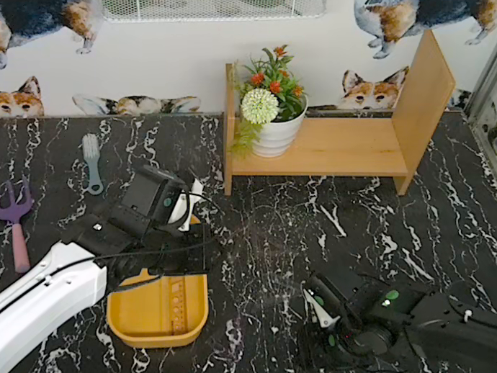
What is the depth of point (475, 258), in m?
1.00
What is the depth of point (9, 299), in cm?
50.3
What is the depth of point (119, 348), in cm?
89.3
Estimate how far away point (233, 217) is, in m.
1.07
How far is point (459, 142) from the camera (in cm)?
119.0
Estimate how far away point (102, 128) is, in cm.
123.0
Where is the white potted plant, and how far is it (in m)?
(277, 136), 0.988 m
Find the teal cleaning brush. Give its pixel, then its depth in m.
(91, 144), 1.179 m
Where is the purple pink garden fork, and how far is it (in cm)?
(14, 208), 108.1 cm
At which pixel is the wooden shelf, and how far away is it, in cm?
(326, 146), 107.9 cm
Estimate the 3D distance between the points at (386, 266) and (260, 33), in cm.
52.4
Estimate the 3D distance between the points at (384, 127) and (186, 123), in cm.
42.9
